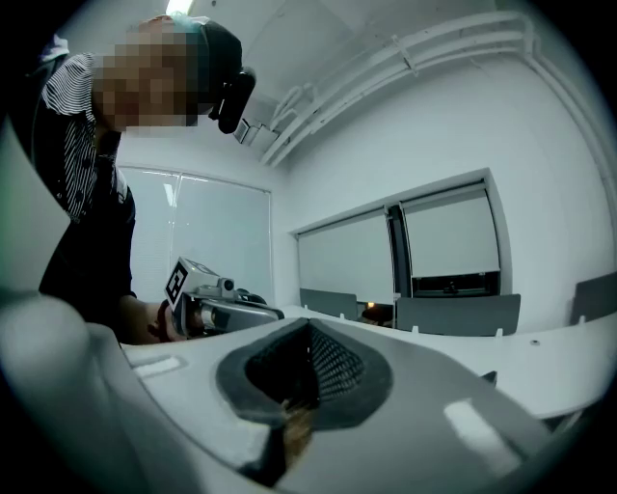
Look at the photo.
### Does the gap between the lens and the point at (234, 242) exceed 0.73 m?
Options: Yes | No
Yes

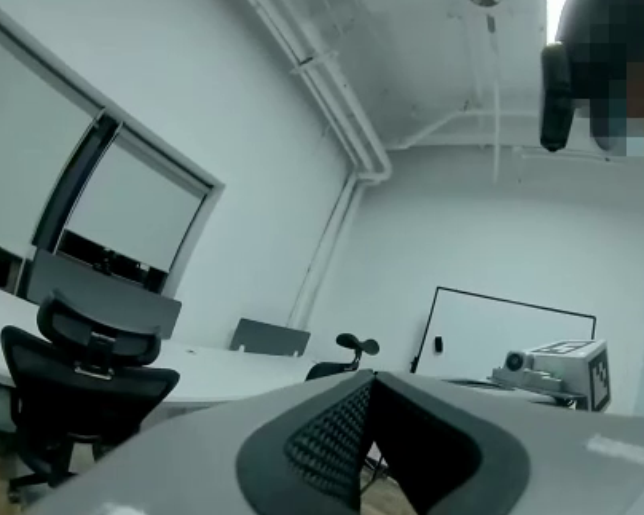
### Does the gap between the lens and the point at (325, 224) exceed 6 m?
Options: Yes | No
No

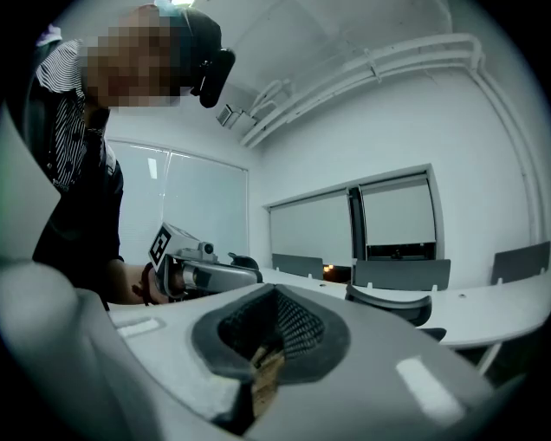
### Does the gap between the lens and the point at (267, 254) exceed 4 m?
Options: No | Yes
No

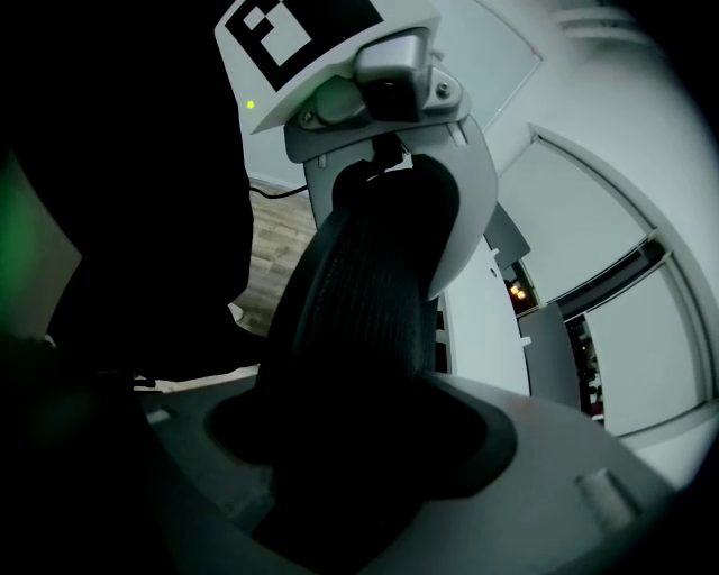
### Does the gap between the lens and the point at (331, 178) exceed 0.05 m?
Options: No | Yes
Yes

